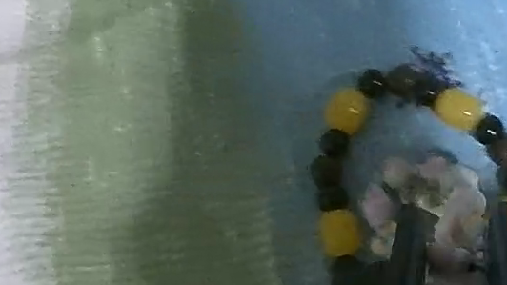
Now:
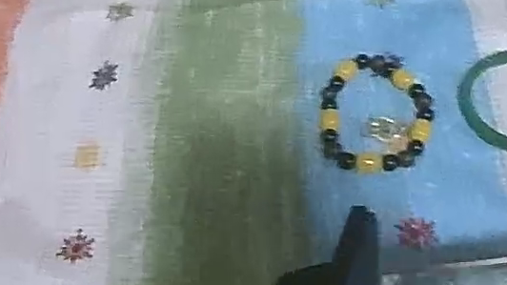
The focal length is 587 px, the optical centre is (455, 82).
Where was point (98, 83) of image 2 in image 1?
out of view
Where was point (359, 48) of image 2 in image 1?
[362, 54]
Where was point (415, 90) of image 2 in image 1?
[485, 130]
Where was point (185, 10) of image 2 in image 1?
[64, 41]
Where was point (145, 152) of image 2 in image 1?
out of view
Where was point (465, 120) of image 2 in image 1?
out of view
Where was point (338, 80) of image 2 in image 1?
[338, 135]
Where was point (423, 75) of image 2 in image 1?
[493, 91]
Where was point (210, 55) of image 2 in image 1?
[109, 130]
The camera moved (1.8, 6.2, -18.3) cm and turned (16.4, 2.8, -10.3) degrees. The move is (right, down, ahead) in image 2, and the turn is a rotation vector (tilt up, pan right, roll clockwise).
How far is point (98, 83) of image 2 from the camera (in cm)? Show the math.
In image 1: out of view, so can't triangulate
Estimated depth ~ 32.3 cm
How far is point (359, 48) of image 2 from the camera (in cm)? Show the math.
In image 1: (362, 54)
Lens distortion: small
With the camera's turn undone = (362, 54) rotated by (-16.4, -2.8, 10.3) degrees = (321, 205)
Parallax in y = 205 - 48 = 157 px
Pixels from centre = 205 - 82 = 123 px
Depth = (focal length * move down - pixels from centre * move ahead) / parallax = (587 * 6.2 - 123 * (-18.3)) / 157 = (3639.4 - (-2250.9)) / 157 = 5890.3 / 157 = 37.5 cm
